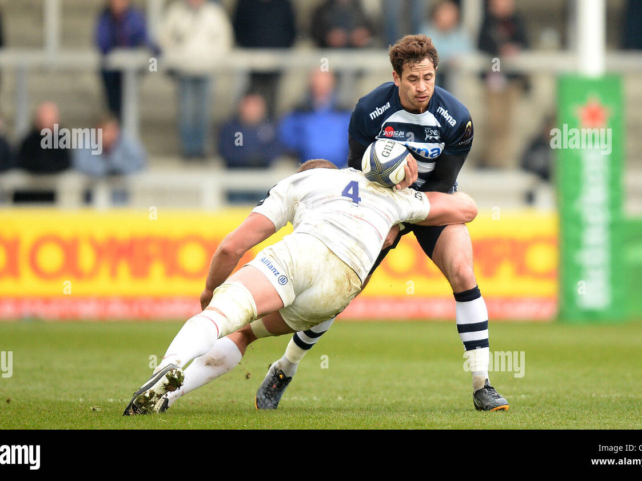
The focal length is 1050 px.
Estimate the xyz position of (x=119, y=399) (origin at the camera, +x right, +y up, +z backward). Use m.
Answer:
(-1.33, -1.04, -6.94)

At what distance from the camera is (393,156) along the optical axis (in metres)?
6.06

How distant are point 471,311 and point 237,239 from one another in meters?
1.61

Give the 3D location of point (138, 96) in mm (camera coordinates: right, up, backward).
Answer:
(-2803, 2212, -16168)

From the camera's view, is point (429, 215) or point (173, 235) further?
point (173, 235)

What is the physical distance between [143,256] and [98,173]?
1501mm

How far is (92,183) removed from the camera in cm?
1508

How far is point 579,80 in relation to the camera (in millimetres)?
13799

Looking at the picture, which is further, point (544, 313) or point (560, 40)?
point (560, 40)

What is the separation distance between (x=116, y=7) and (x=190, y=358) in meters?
11.3

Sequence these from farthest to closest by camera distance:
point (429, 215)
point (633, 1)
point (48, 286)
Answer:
point (633, 1) > point (48, 286) > point (429, 215)

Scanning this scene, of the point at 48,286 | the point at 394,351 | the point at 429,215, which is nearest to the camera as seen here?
the point at 429,215

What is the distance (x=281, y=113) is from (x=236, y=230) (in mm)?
10140

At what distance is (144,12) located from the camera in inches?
728

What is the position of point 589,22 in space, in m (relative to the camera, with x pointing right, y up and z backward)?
(3.64, 2.96, -14.31)

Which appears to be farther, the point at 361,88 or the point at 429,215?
the point at 361,88

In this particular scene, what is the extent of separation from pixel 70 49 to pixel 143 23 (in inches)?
144

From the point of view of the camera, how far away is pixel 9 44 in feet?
63.4

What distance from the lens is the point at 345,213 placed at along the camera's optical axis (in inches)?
237

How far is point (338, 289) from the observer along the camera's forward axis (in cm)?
592

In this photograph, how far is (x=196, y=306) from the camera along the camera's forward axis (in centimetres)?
1438

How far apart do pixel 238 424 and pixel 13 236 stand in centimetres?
952

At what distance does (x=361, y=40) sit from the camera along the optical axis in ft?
53.3
